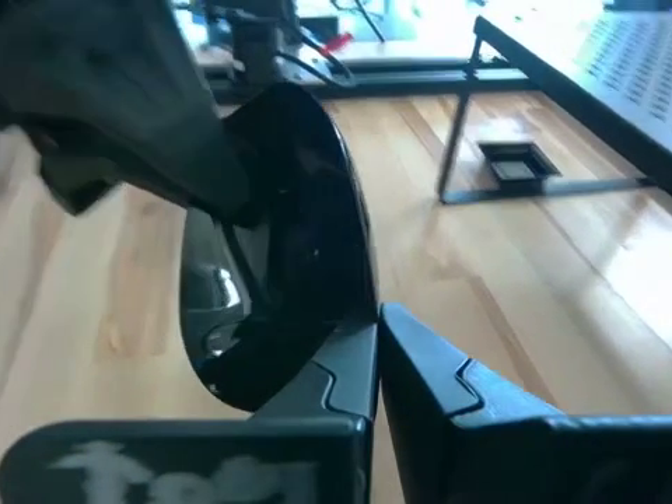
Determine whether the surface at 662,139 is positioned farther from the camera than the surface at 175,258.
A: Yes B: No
B
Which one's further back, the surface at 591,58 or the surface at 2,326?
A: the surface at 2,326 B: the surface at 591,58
A
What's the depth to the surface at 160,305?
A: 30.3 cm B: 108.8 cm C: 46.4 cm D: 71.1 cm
A
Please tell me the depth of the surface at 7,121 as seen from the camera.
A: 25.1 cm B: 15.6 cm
B
